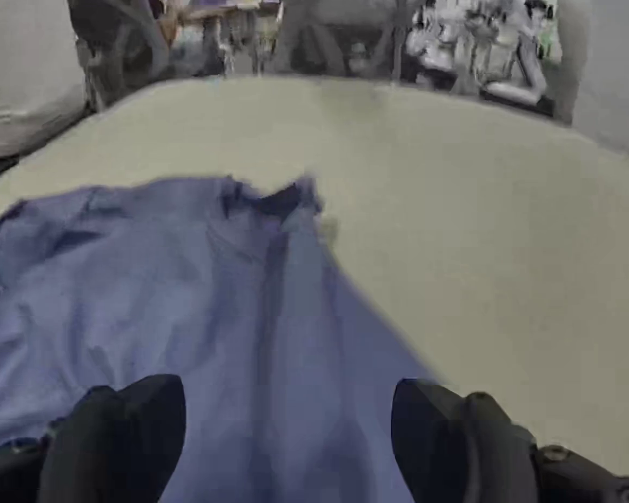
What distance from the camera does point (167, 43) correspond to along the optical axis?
0.86 m

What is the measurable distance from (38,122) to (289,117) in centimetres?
66.2

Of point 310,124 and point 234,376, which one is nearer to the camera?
point 234,376

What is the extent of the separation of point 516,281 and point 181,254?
25.2 centimetres

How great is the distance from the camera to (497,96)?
7.036 ft

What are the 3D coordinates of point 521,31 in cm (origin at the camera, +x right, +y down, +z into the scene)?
(173.6, -176.4, 172.1)

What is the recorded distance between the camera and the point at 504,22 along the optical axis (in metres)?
1.76

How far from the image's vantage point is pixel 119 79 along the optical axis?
870mm

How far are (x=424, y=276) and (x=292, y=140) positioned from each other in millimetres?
263

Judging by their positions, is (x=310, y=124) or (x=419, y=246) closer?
(x=419, y=246)

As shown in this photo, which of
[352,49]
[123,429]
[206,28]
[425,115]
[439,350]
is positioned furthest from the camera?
[206,28]

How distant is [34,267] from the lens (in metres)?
0.19

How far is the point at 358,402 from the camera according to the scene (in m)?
0.14

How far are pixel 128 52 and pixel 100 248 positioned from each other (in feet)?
3.50

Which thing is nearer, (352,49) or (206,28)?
(352,49)

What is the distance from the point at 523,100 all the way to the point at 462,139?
8.035ft

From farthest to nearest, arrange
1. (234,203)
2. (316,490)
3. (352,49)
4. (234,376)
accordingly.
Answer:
(352,49)
(234,203)
(234,376)
(316,490)

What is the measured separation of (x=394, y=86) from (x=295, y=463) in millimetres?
811

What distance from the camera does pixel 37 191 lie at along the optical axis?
29.3 centimetres

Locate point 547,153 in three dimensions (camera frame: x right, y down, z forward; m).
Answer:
(0.443, -0.181, 0.458)

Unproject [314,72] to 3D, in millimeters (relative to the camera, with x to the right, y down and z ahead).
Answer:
(8, -559, 859)

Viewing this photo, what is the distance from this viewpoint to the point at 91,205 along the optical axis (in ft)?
0.72

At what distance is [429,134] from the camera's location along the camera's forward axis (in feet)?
1.45
